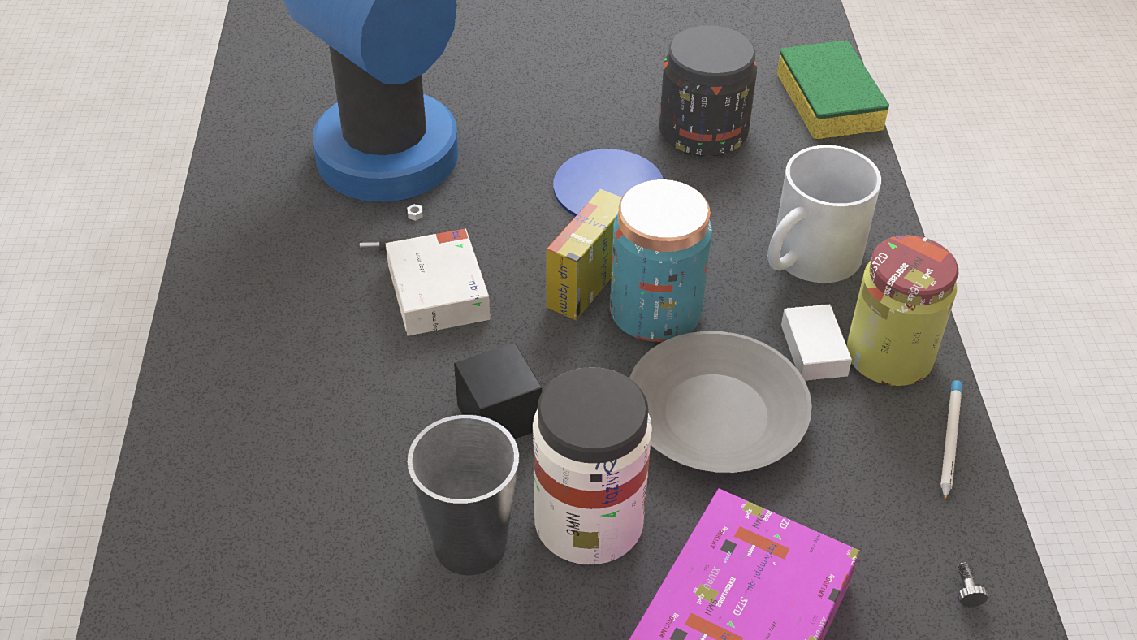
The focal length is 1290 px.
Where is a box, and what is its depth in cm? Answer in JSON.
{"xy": [581, 257], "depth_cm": 101.9}
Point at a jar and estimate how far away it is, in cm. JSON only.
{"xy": [707, 90], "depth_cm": 115.4}
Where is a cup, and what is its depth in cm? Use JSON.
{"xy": [465, 473], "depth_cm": 89.6}
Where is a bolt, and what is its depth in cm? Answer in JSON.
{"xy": [970, 590], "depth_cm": 86.8}
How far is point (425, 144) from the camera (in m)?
1.166
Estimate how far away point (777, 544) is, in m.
0.864
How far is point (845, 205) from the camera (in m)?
1.034
